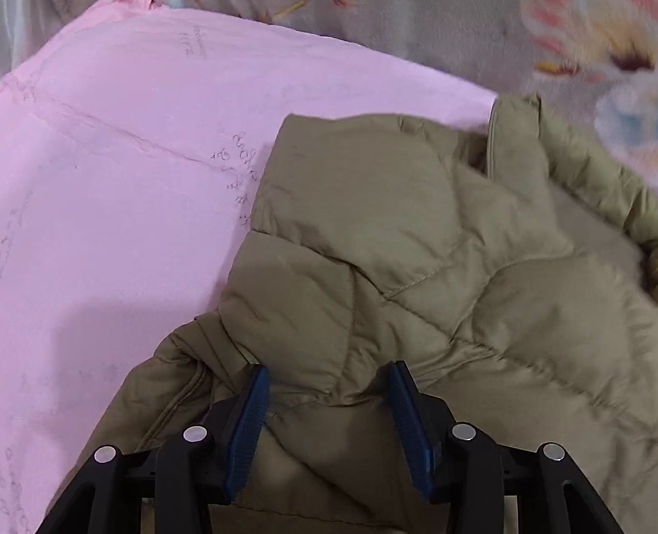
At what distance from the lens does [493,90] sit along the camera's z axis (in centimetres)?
29.8

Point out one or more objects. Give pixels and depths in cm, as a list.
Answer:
- olive quilted puffer jacket (429, 237): 13.0 cm
- pink sheet (71, 207): 17.6 cm

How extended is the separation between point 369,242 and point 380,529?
11.5cm

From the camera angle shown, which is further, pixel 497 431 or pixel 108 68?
pixel 108 68

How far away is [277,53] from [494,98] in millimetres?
236

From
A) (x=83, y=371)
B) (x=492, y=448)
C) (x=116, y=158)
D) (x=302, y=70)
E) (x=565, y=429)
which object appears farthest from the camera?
(x=302, y=70)

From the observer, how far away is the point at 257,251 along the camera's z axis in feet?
0.439

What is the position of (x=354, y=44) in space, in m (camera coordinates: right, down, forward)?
(0.029, -0.267, 0.308)

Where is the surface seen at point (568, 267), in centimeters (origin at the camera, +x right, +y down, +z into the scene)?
(13.1, -0.3, 13.7)

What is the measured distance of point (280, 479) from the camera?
0.099 metres

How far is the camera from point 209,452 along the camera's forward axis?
65 millimetres

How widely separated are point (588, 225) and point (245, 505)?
28.5 cm

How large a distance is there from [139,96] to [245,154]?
0.458 ft

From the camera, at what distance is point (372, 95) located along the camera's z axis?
9.96 inches

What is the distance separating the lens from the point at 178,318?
151 millimetres

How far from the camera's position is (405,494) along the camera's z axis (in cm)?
9.0

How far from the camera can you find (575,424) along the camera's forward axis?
0.331ft

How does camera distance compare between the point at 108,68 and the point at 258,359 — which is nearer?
the point at 258,359
